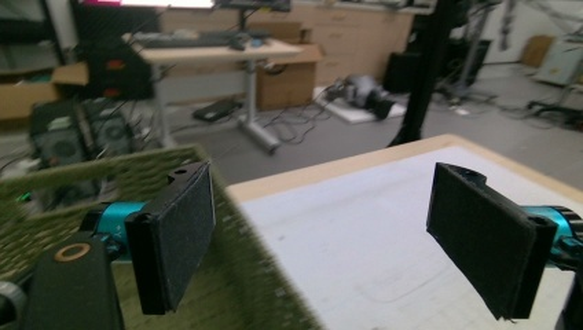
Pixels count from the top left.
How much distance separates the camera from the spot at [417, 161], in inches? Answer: about 24.1 inches
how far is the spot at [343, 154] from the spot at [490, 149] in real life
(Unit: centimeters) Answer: about 117.2 centimeters
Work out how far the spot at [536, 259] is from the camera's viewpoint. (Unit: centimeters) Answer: about 6.4 centimeters
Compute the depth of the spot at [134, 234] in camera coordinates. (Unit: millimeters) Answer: about 64 millimeters
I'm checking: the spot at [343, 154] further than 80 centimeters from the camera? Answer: yes
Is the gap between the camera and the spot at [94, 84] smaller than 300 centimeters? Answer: yes
